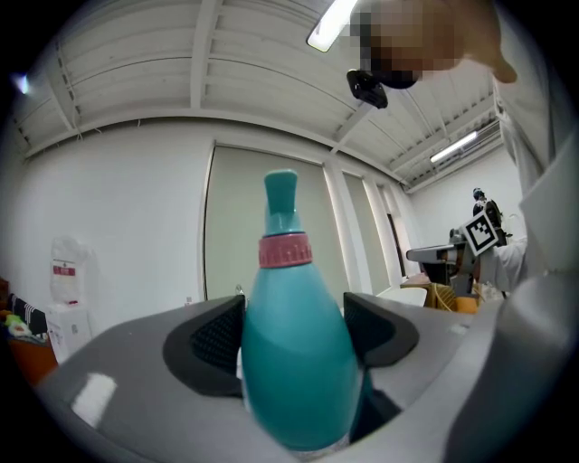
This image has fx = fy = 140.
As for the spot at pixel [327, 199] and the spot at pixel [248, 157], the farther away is the spot at pixel [327, 199].
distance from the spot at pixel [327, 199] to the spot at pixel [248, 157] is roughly 1.16m
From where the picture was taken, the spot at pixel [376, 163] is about 2.22m away.
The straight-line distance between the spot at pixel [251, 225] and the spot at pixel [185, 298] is 0.79m.
